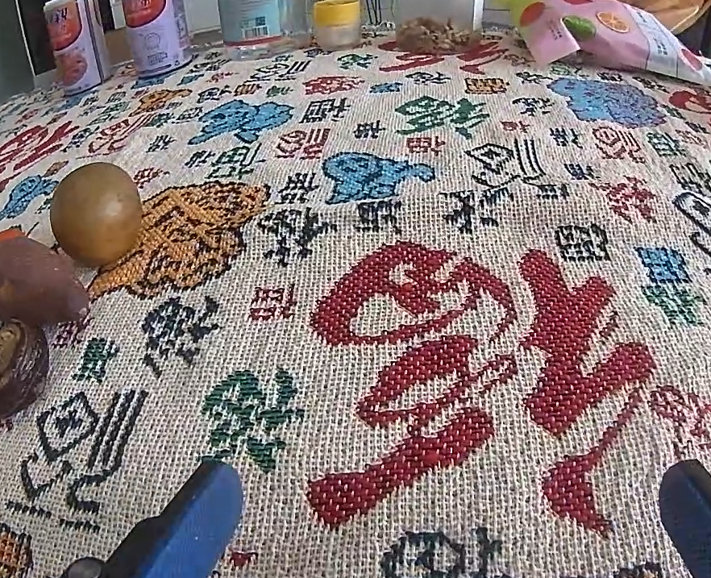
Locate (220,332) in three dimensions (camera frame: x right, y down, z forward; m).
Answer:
(-0.052, 0.016, 0.185)

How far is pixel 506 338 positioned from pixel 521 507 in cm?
6.3

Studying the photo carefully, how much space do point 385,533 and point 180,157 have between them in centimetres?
26.6

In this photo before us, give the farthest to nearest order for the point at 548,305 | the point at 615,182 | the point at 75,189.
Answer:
the point at 615,182
the point at 75,189
the point at 548,305

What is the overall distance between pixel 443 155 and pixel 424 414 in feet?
0.533

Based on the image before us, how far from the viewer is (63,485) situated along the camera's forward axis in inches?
5.53

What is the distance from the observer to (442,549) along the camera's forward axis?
0.385ft

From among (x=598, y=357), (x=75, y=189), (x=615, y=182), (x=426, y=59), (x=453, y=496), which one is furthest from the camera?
(x=426, y=59)

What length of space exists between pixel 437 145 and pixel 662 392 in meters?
0.186

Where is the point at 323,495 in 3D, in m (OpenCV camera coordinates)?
(-0.011, 0.059, 0.134)

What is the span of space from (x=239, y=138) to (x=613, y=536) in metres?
0.297

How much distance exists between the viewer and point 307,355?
0.564 ft

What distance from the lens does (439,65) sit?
38.9 centimetres

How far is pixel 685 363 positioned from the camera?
0.483 feet

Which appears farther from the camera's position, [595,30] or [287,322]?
[595,30]

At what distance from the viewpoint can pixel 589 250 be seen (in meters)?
0.198

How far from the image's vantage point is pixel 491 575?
0.360 ft

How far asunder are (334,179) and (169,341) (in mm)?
123

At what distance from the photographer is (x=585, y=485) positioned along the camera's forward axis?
124mm

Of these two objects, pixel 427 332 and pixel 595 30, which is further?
pixel 595 30

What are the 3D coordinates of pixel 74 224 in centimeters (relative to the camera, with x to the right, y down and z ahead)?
(-13.0, -3.1, 20.0)

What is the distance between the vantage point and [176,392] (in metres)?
0.166
